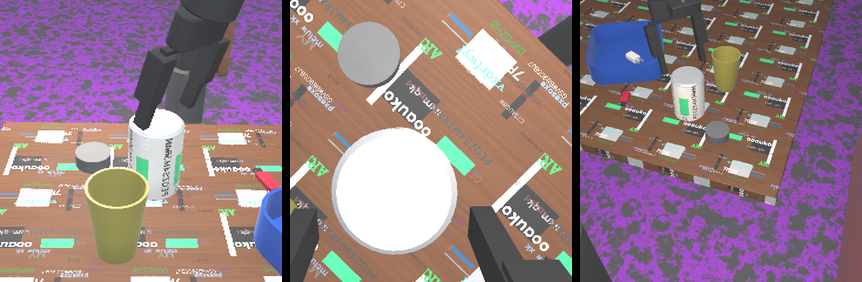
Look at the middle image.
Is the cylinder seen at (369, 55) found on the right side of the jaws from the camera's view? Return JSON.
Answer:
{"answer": false}
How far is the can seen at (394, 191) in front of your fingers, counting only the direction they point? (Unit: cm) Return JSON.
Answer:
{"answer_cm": 1.8}
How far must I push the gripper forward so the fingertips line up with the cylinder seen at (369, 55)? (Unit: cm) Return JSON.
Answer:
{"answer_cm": 13.1}
